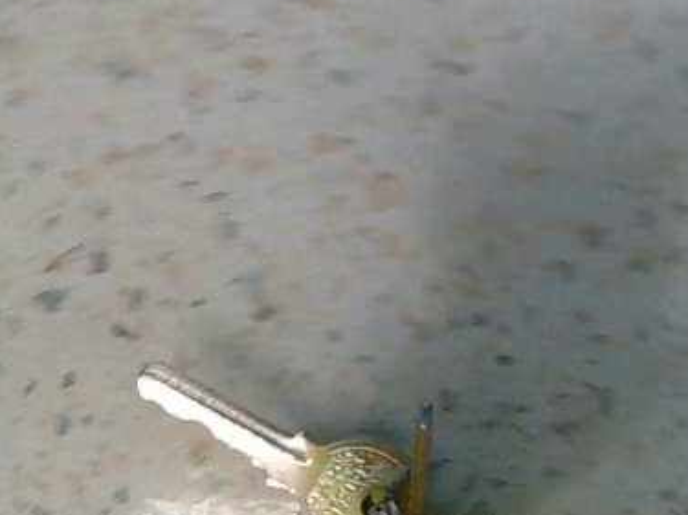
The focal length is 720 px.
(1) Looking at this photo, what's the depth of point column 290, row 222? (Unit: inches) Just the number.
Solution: 3.6
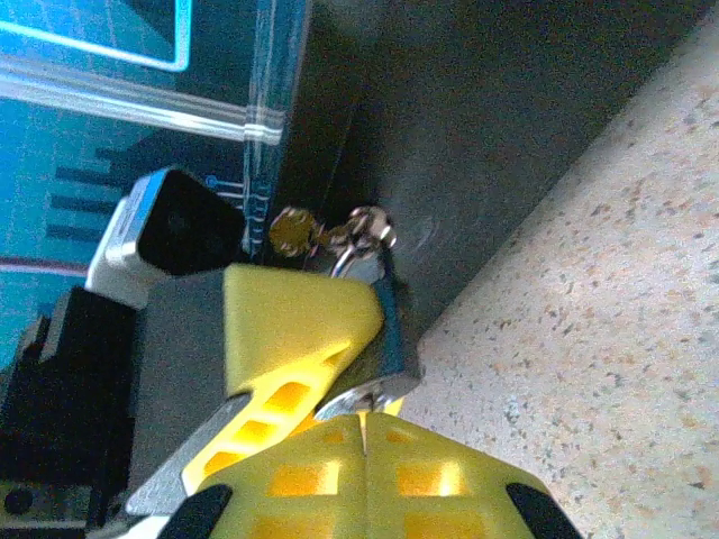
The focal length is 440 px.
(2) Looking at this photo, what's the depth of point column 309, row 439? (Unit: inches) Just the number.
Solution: 3.1
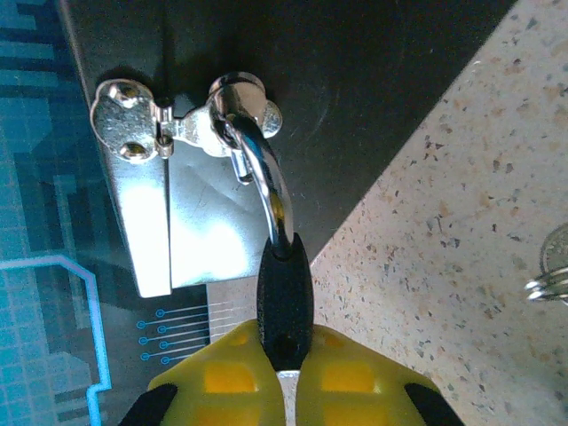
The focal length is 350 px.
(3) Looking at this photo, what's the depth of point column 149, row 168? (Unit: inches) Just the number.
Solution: 3.5
